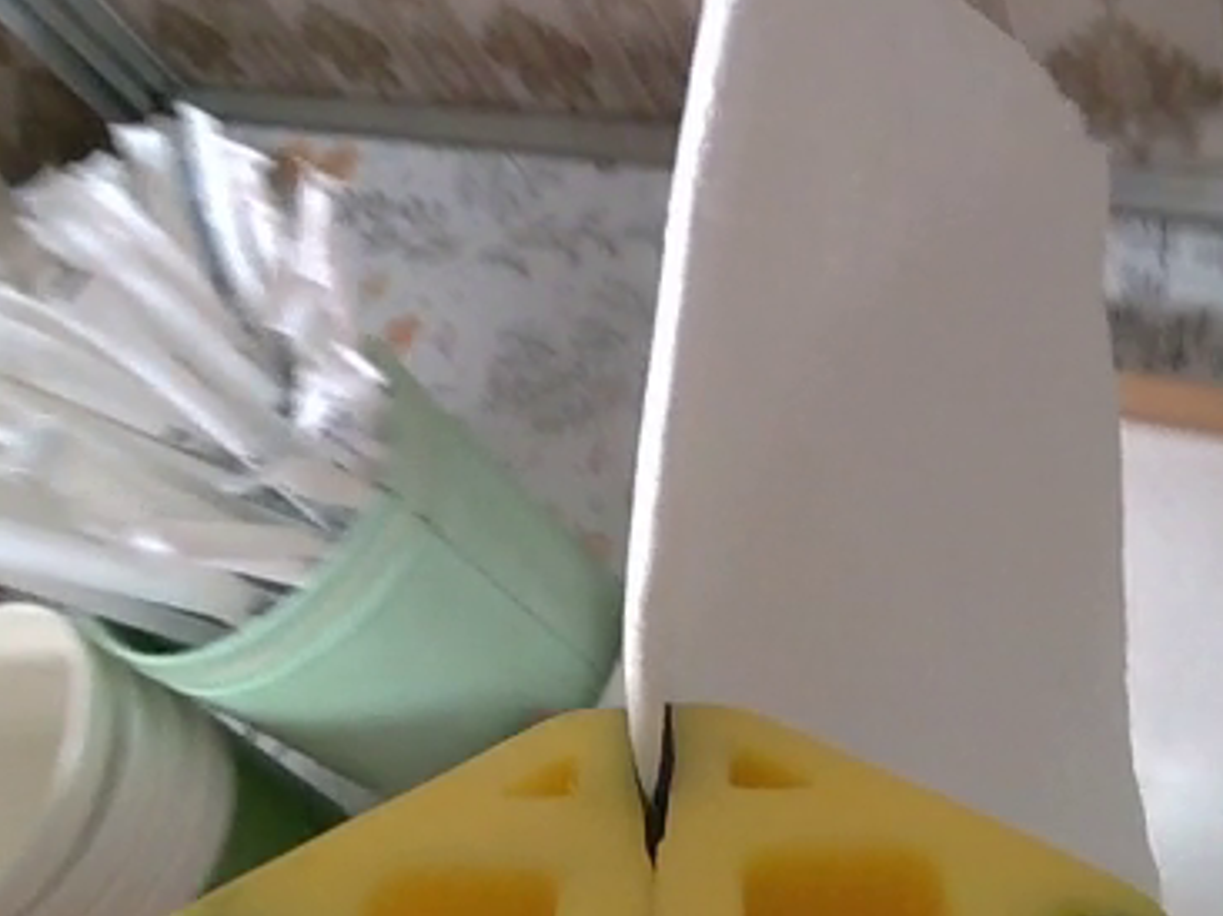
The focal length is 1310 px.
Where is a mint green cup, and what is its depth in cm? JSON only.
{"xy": [459, 623], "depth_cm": 35.8}
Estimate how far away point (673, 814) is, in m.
0.074
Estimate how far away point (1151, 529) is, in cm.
35.0
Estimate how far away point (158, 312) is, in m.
0.343
